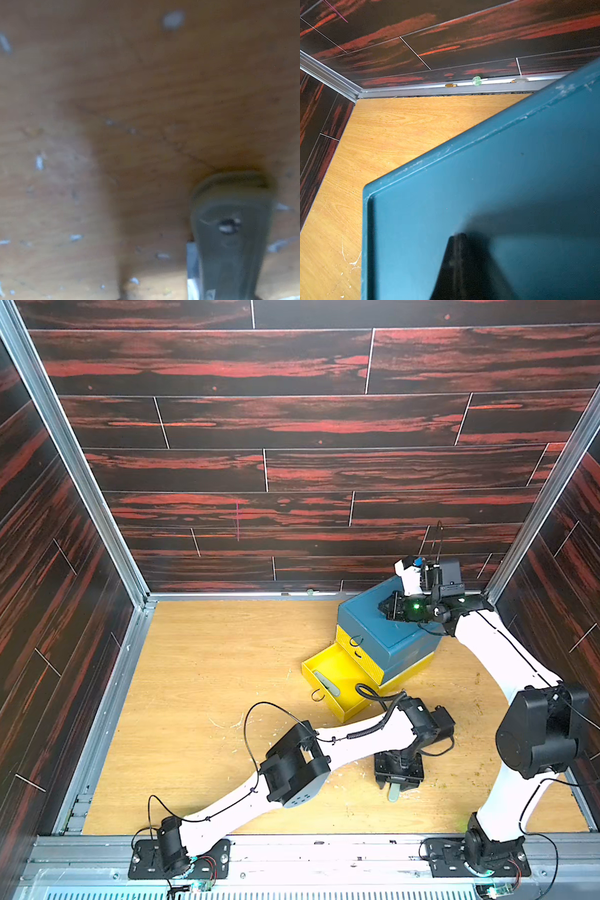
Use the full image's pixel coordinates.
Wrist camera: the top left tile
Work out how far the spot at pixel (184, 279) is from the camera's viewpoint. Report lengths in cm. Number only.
7.9
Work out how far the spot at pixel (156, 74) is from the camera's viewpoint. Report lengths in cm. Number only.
4.5
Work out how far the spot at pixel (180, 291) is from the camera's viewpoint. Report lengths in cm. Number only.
8.3
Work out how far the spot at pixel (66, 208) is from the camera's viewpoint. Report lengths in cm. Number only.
6.4
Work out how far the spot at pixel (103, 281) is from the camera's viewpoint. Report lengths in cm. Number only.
8.1
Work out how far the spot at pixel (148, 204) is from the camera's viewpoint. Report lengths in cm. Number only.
6.1
